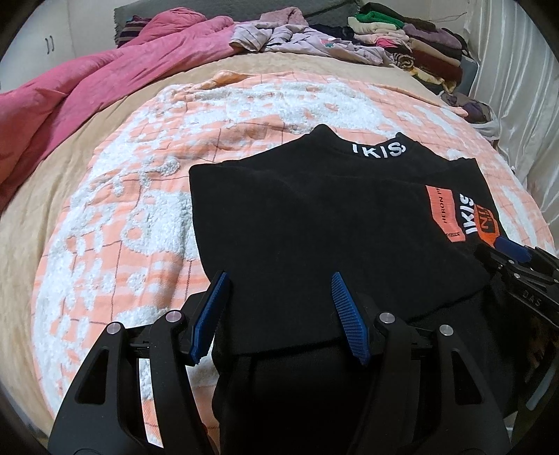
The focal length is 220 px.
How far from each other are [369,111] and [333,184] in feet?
0.806

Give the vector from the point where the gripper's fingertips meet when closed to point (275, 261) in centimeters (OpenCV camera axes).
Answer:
(-0.2, -1.0, 0.6)

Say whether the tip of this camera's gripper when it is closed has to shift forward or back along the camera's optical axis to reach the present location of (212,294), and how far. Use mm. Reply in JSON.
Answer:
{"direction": "back", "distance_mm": 35}

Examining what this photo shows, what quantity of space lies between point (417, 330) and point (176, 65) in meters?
0.806

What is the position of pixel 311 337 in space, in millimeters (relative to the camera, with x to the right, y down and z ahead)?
(18, 63, 106)

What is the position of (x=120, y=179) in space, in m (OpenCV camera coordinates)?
(-0.179, -0.049, 0.190)

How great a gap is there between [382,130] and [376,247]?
23.6cm

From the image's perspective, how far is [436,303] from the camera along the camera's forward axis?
0.123 meters

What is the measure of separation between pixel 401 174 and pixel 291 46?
0.779m

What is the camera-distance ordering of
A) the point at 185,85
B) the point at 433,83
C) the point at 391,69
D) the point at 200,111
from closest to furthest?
the point at 200,111, the point at 185,85, the point at 391,69, the point at 433,83

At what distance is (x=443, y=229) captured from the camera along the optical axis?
0.172m

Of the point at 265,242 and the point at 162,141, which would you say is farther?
the point at 162,141

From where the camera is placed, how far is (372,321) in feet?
0.244

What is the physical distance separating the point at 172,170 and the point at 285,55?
2.304ft

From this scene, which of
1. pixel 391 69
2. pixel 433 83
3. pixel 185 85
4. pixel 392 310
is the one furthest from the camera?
pixel 433 83

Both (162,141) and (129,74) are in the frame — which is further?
(129,74)

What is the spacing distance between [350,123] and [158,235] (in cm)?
29.8

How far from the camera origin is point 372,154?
9.08 inches

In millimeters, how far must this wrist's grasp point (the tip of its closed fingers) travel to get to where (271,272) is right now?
6

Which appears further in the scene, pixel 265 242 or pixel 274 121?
pixel 274 121

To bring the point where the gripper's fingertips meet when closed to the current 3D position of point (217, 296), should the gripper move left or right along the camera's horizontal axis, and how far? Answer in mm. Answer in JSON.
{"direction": "left", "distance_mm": 30}

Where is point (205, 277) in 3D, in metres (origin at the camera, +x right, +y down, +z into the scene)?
(-0.056, 0.041, 0.153)

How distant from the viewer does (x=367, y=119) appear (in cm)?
31.1

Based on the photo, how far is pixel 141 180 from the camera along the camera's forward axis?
0.636ft

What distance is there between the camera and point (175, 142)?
9.35 inches

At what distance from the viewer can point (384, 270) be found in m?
0.142

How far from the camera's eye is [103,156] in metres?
0.233
